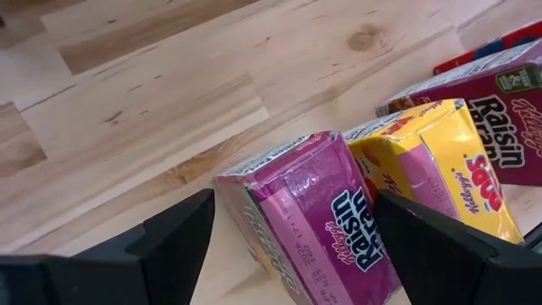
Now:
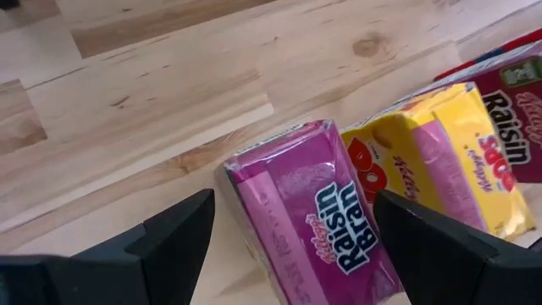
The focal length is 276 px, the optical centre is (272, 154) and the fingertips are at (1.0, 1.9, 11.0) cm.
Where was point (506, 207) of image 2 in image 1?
[494, 227]
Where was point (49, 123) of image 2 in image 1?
[47, 143]
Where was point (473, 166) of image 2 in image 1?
[460, 188]
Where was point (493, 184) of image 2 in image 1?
[480, 205]
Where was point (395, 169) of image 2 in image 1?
[385, 186]
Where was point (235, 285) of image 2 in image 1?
[239, 286]
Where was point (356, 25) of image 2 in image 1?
[351, 18]
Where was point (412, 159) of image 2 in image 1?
[401, 181]
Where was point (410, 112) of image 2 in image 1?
[397, 136]
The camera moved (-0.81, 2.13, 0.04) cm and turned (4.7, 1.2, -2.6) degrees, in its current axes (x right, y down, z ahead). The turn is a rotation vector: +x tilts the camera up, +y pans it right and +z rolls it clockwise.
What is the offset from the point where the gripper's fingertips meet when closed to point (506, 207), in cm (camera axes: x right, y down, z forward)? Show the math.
Same point in image 1: (494, 227)
Lens distortion: small
Corrected for the turn = (494, 227) rotated by (-4.7, -1.2, 2.6) degrees = (486, 260)
Shift in y = 260 − 207 = 53 px
Pixels from centre = 260 − 154 = 106 px
Depth = (focal length × move down − pixels from centre × move ahead) ÷ shift = (276 × 2.13 − 106 × 0.04) ÷ 53 = (587.88 − 4.24) ÷ 53 = 583.64 ÷ 53 = 11.0 cm
Right of the camera ≈ 9.5 cm
Down from the camera ≈ 2.2 cm
Offset = (right, down, depth) − fingertips = (9.5, 2.2, 11.0) − (1.0, 1.9, 11.0) = (8.5, 0.3, 0.0) cm
Between the fingers? no
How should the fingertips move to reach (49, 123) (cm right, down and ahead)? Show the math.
Same point in image 1: (47, 143)
Lens distortion: small
Corrected for the turn = (47, 143) rotated by (-4.7, -1.2, 2.6) degrees = (38, 155)
Shift in y = 155 − 123 = 32 px
Pixels from centre = 155 − 154 = 1 px
Depth = (focal length × move down − pixels from centre × move ahead) ÷ shift = (276 × 2.13 − 1 × 0.04) ÷ 32 = (587.88 − 0.04) ÷ 32 = 587.84 ÷ 32 = 18.4 cm
Right of the camera ≈ -15.1 cm
Down from the camera ≈ -2.1 cm
Offset = (right, down, depth) − fingertips = (-15.1, -2.1, 18.4) − (1.0, 1.9, 11.0) = (-16.1, -4.0, 7.4) cm
Between the fingers? no
